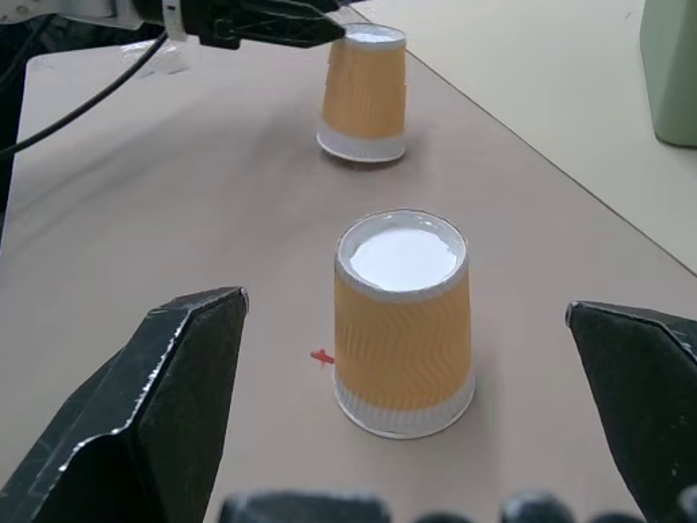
The estimated width of the cup at (405,381) is 56 millimetres.
The camera is separated from the cup at (405,381) by 217 millimetres.
Based on the photo, the length of the cup at (405,381) is estimated at 101 millimetres.
